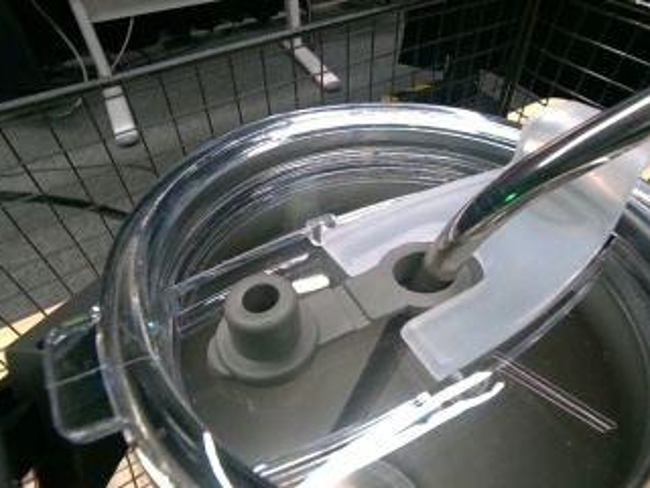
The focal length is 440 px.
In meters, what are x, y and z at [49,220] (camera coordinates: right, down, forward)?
(-0.765, -0.065, 1.271)

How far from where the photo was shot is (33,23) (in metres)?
1.558

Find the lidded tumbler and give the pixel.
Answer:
[409,336]

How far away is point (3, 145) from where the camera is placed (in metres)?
1.508

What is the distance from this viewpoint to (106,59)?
1.778 metres

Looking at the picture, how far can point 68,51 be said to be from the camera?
1.672 meters

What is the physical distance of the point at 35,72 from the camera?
140.4 centimetres

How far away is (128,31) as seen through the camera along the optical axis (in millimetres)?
1719

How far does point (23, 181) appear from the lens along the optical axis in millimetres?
1383

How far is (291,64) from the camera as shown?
186.8 cm
